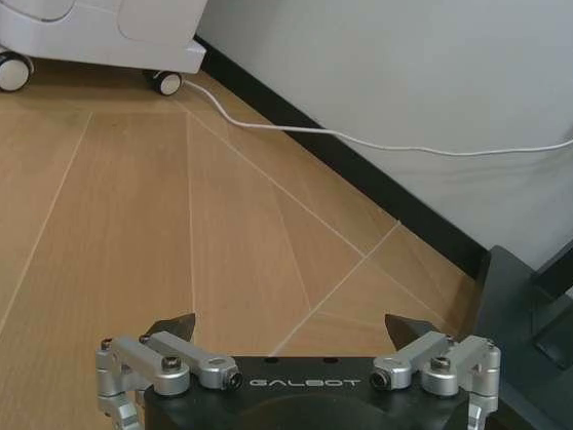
The spot at pixel (14,294) and the spot at pixel (523,247) differ in depth, and the closer of them is the spot at pixel (14,294).
The depth of the spot at pixel (561,216) is 699 mm.
As far as I can tell, the spot at pixel (228,100) is 879 mm from the camera.
